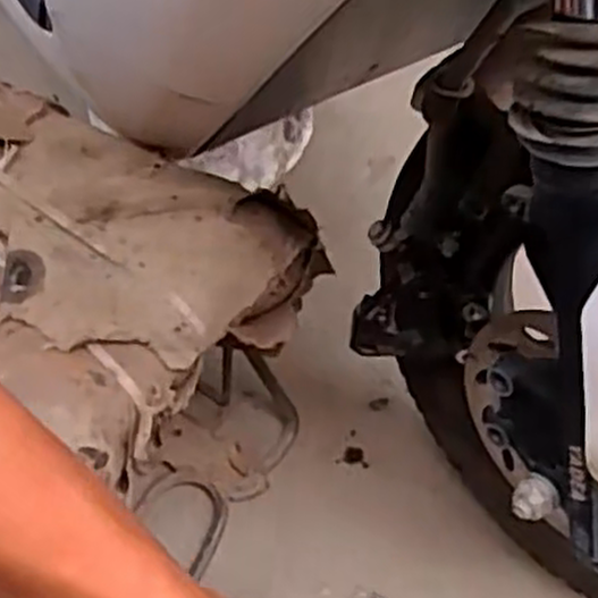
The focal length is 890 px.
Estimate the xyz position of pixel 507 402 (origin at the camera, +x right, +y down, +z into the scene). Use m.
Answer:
(0.110, 0.054, 0.461)

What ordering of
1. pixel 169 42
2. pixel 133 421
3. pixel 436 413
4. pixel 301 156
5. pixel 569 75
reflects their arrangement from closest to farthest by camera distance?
pixel 569 75 → pixel 169 42 → pixel 133 421 → pixel 436 413 → pixel 301 156

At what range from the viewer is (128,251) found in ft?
1.720

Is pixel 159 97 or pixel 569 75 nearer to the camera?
pixel 569 75

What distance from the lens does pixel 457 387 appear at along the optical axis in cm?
60.0

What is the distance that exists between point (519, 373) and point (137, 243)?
9.11 inches

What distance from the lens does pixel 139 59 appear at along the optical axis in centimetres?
46.6

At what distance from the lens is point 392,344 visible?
561mm

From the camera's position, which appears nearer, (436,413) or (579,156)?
(579,156)

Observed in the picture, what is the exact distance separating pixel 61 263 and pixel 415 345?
0.216m

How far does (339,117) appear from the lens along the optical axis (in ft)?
2.877

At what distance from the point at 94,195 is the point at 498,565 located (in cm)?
40.6

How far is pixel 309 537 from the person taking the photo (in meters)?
0.681

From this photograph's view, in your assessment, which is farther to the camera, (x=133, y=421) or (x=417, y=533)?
(x=417, y=533)

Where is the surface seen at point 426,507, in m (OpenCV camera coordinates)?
(0.102, 0.167, 0.700)

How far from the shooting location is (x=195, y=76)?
443 mm

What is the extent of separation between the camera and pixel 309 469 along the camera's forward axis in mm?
714

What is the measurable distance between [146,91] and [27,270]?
0.120 m

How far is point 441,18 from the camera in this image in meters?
0.597

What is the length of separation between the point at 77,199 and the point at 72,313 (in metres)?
0.083

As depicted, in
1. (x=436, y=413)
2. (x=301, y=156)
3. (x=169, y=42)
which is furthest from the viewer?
(x=301, y=156)

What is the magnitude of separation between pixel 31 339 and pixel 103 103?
0.538ft

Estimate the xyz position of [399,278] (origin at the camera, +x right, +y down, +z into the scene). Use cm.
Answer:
(6.2, -1.2, 54.2)
